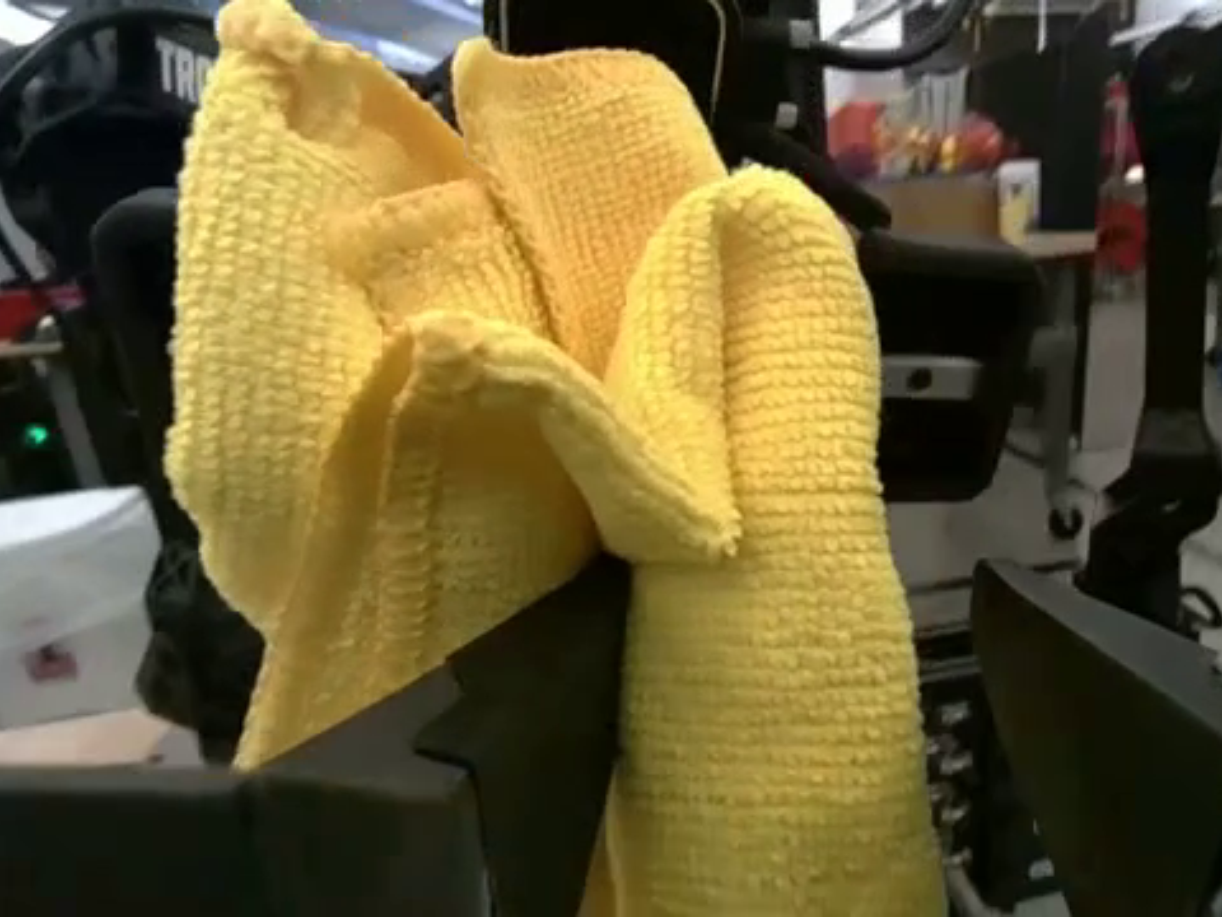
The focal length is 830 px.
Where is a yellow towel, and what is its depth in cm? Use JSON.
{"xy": [528, 360], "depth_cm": 8.5}
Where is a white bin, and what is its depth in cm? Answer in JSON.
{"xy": [29, 564], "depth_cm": 185.7}
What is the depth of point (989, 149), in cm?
287.2
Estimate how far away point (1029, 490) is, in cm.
338.7
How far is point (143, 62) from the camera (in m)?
0.344
